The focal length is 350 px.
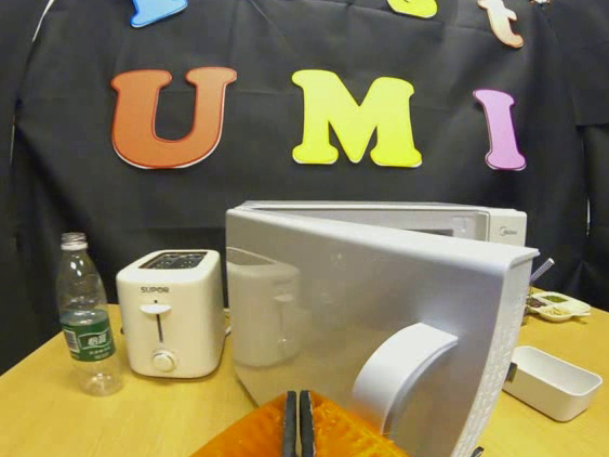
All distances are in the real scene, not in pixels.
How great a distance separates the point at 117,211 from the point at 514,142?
1.116 metres

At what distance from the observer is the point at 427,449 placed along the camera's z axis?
117 mm

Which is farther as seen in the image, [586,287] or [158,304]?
[586,287]

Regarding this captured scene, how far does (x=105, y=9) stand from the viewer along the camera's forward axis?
2.128 feet

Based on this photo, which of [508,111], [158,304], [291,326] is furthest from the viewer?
[508,111]

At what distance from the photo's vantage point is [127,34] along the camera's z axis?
26.85 inches

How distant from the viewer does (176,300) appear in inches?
14.60

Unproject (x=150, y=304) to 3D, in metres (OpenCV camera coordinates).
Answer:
(-0.178, 0.099, 0.362)

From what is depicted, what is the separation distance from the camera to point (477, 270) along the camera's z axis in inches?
4.43

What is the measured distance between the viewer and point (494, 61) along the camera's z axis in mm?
889

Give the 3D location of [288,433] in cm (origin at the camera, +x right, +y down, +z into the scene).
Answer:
(-0.6, 8.2, 10.2)

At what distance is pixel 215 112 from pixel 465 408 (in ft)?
2.655

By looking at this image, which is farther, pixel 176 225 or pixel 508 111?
pixel 508 111

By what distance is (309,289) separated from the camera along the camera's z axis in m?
0.205

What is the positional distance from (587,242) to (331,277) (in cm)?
121.5

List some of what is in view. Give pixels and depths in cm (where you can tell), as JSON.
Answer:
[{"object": "small divided tray", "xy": [556, 307], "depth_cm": 57.3}, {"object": "clear water bottle", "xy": [87, 317]}, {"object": "empty white rectangular dish", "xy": [552, 381]}, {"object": "white toaster", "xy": [169, 312], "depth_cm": 36.8}, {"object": "wooden bench", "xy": [52, 453]}]

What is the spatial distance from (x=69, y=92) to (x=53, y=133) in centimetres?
12.5

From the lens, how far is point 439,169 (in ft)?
2.836
